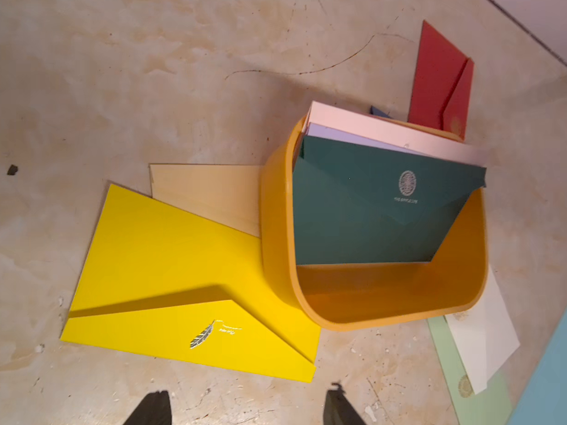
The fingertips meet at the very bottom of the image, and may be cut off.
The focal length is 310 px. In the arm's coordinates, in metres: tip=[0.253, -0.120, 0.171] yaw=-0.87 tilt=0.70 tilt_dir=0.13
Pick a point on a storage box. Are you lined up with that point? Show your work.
Storage box: pixel (279, 239)
Where the gripper would land if lowered vertically: (155, 328)
Offset right in the image ≈ 0.086 m
Offset up in the image ≈ 0.063 m
Image right, in the arm's axes = (cos(yaw), sin(yaw)) = (cos(-0.87), sin(-0.87)) = (0.645, -0.764)
Image up, in the arm's axes = (-sin(yaw), cos(yaw)) = (0.764, 0.645)
Move = offset right × image right + offset up × image up = 0.086 × (0.645, -0.764) + 0.063 × (0.764, 0.645) = (0.104, -0.025) m
Goal = tip + move = (0.253, -0.120) + (0.104, -0.025) = (0.357, -0.145) m
Length of the move = √(0.104² + (-0.025)²) = 0.107 m
Lined up (within 0.02 m)? 0.107 ≥ 0.02, so no
